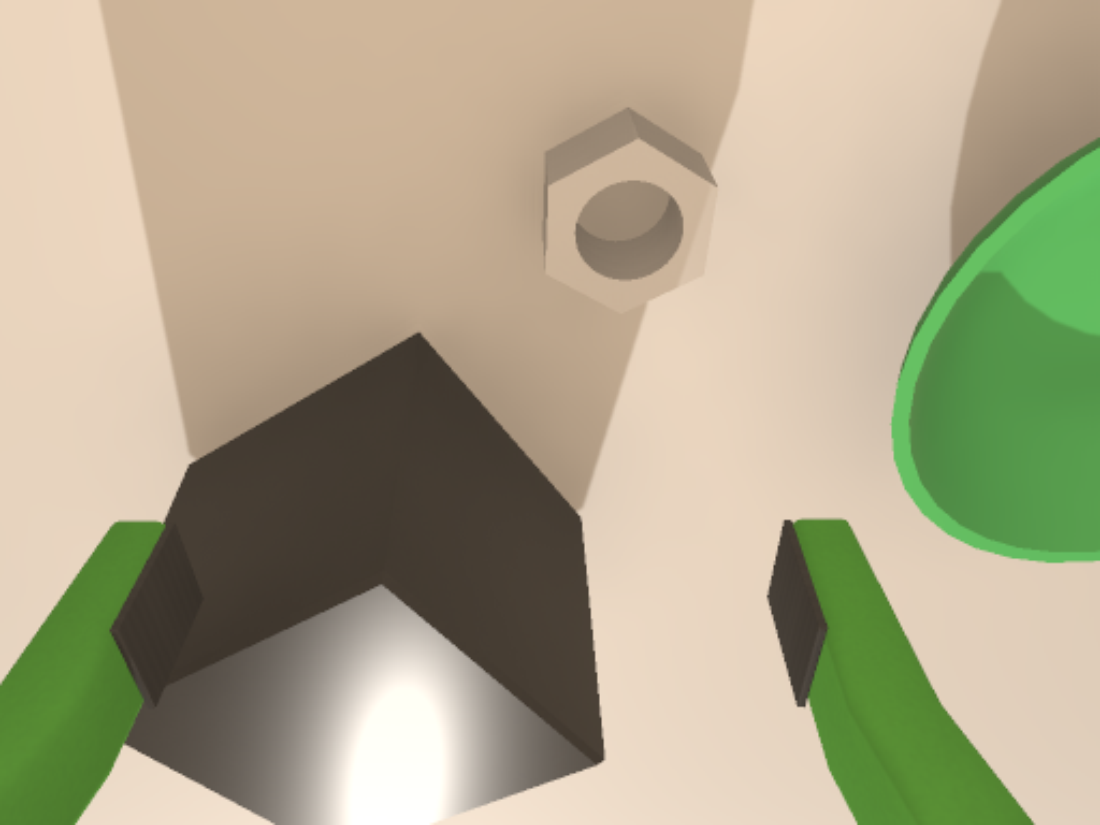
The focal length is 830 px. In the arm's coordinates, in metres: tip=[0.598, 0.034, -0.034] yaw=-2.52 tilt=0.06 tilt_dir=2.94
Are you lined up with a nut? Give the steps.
Nut: pixel (647, 252)
Going straight down, the gripper lands at: (488, 341)
Error right in the picture ≈ 0.028 m
Error up in the picture ≈ 0.022 m
Picture right, in the arm's axes = (cos(yaw), sin(yaw)) = (cos(-2.52), sin(-2.52)) = (-0.813, -0.582)
Picture up, in the arm's axes = (-sin(yaw), cos(yaw)) = (0.582, -0.813)
Move = error right * picture right + error up * picture up = 0.028 * (-0.813, -0.582) + 0.022 * (0.582, -0.813) = (-0.010, -0.034) m
Goal = tip + move = (0.598, 0.034) + (-0.010, -0.034) = (0.588, 0.000) m
Distance to move = sqrt((-0.010)^2 + (-0.034)^2) = 0.035 m
Lined up (within 0.02 m)? 0.035 >= 0.02, so no
